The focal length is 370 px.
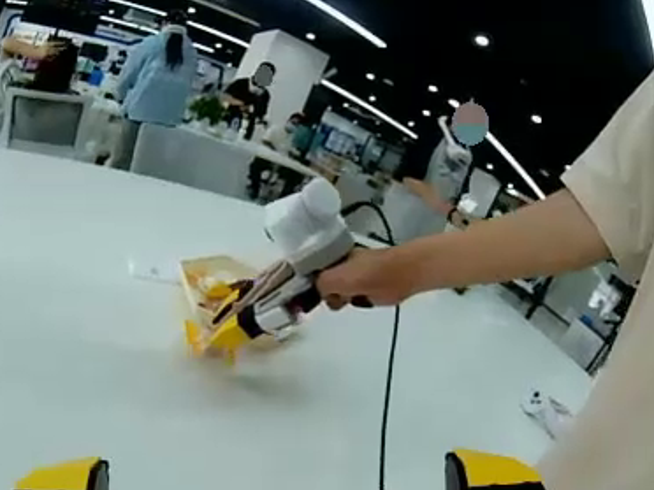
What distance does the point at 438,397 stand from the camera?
1.938 ft

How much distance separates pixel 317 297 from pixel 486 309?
4.278 ft

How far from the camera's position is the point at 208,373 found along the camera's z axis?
15.49 inches

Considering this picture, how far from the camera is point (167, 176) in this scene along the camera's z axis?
3.779ft

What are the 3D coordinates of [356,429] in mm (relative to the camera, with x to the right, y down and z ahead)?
(42, 225, 420)

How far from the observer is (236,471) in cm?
28.4

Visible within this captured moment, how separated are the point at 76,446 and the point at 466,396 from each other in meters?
0.65

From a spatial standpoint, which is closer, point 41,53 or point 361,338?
point 361,338

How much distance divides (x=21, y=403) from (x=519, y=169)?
6.71 m

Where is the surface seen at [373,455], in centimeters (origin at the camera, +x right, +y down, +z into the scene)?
(6.2, 24.3, 38.6)

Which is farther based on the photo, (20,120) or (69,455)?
(20,120)

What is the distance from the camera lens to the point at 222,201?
1111 millimetres

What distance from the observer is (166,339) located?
409mm

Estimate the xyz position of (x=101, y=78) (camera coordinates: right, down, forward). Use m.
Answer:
(-3.502, -2.859, 4.819)

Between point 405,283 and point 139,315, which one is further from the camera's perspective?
point 139,315

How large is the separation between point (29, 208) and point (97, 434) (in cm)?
50.3

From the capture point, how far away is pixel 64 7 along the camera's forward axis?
1704mm

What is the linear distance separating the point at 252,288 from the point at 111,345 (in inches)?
6.79

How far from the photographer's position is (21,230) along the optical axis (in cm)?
44.8

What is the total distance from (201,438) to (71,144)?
1814 millimetres

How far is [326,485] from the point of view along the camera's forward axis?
0.32 metres

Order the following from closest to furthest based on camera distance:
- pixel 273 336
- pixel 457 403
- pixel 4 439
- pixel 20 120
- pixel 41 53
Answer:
pixel 4 439 < pixel 273 336 < pixel 457 403 < pixel 41 53 < pixel 20 120

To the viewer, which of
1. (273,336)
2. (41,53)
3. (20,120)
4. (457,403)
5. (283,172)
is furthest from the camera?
(283,172)
